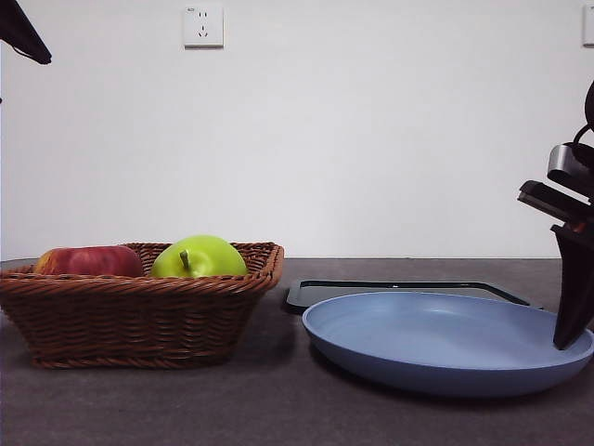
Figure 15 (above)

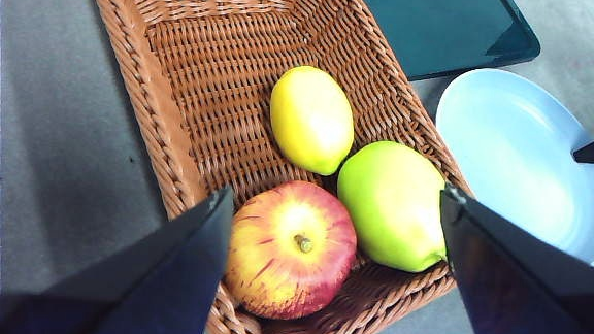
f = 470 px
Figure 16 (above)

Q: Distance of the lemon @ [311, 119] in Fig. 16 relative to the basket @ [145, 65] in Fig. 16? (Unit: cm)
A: 10.6 centimeters
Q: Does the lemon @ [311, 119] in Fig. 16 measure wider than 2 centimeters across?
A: yes
